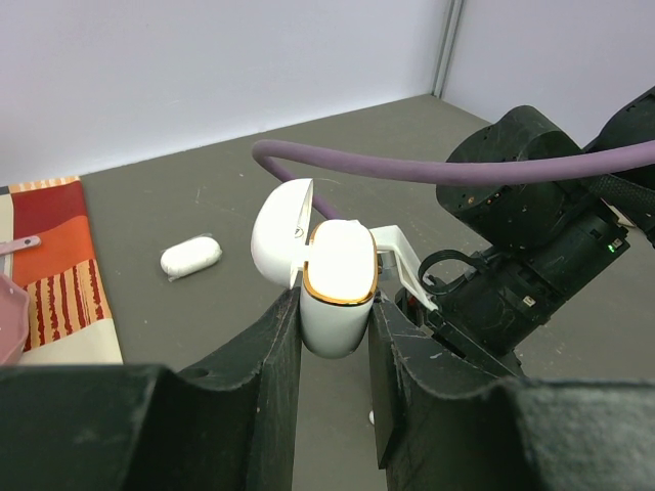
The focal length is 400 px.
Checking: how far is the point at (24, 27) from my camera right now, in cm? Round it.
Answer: 49
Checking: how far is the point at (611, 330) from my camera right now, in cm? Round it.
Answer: 43
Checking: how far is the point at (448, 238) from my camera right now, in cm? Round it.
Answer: 54
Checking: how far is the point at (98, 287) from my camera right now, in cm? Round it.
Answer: 41
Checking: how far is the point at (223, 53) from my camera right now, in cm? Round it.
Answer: 65
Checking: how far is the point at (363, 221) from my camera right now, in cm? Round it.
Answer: 55
